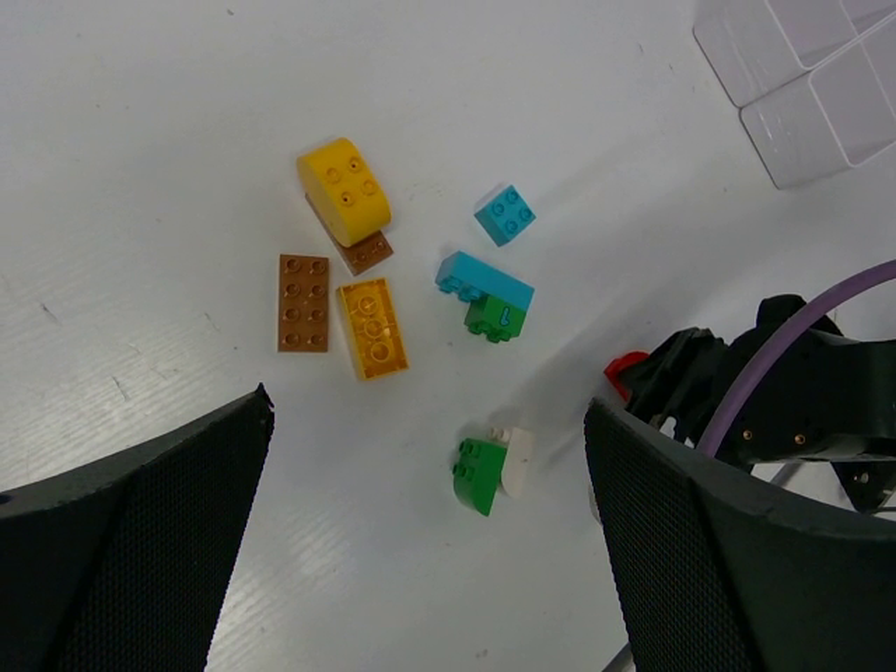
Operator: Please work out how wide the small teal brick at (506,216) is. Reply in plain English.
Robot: Around 3.6 cm across.
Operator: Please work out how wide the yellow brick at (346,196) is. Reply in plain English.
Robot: Around 4.4 cm across.
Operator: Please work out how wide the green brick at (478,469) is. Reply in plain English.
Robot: Around 3.5 cm across.
